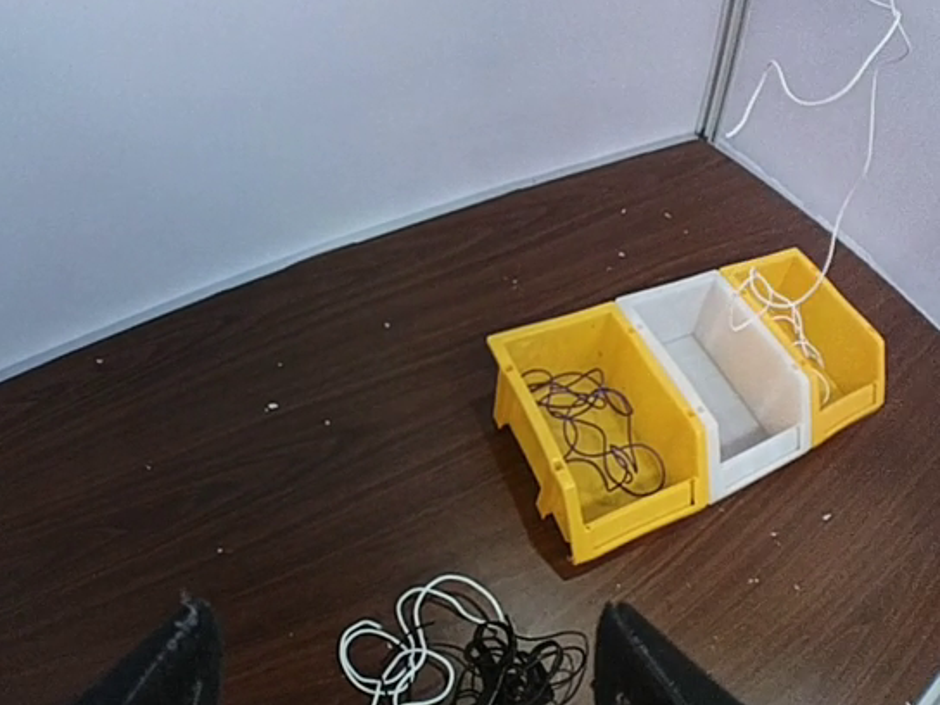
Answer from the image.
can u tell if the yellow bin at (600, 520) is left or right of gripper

Right.

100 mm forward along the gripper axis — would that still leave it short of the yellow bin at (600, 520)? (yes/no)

Yes.

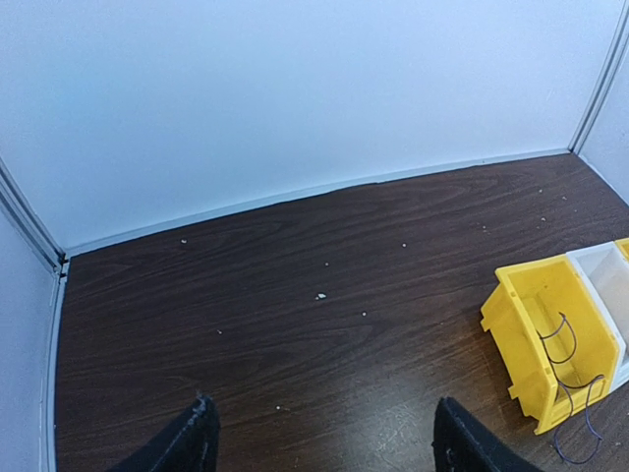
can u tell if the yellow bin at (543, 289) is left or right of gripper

Right.

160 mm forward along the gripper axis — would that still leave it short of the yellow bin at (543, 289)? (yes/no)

Yes.

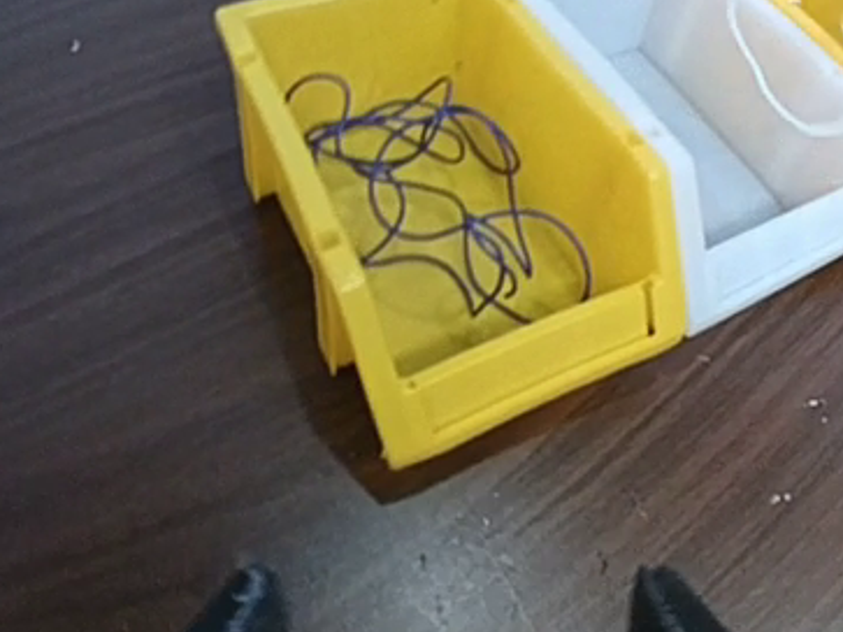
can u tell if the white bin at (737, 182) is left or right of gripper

Right.

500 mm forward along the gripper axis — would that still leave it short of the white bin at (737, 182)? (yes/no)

No.

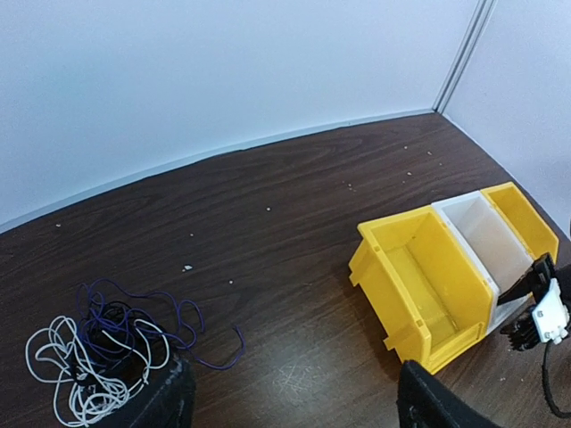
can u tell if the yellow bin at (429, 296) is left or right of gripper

Right.

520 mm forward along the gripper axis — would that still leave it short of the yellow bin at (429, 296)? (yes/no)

No.

